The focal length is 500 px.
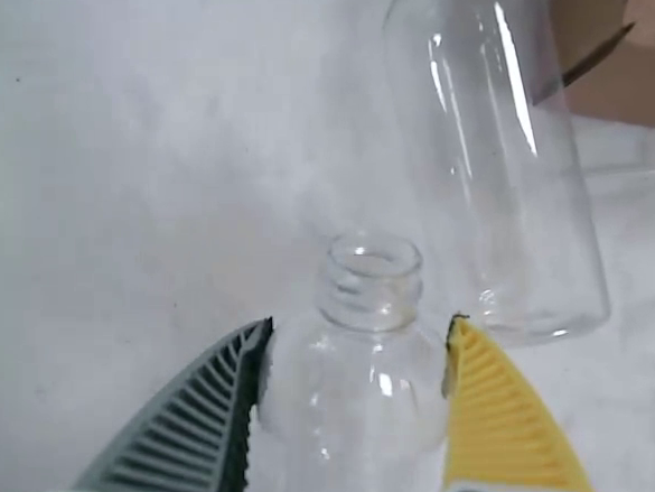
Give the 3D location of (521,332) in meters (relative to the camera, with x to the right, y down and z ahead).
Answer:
(0.060, 0.027, 0.156)

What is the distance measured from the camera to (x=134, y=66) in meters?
0.164

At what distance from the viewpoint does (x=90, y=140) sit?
16.5 centimetres

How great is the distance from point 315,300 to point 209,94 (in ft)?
0.241

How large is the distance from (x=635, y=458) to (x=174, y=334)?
0.489 ft

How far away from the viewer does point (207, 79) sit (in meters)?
0.162

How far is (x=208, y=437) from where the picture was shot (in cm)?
8.9

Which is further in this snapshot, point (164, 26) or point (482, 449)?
point (164, 26)

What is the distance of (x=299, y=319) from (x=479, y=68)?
95 millimetres

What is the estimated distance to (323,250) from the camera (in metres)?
0.160

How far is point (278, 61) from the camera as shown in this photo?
0.161 metres

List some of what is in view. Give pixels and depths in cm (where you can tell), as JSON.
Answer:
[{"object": "cardboard box", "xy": [629, 54], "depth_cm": 11.4}, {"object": "clear open-necked bottle", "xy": [355, 396]}]

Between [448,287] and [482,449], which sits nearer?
[482,449]

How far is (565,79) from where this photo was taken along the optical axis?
0.139m

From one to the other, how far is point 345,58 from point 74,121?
8.9cm

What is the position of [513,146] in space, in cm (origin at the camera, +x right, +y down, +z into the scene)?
(5.7, -3.1, 15.6)

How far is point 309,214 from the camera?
160mm
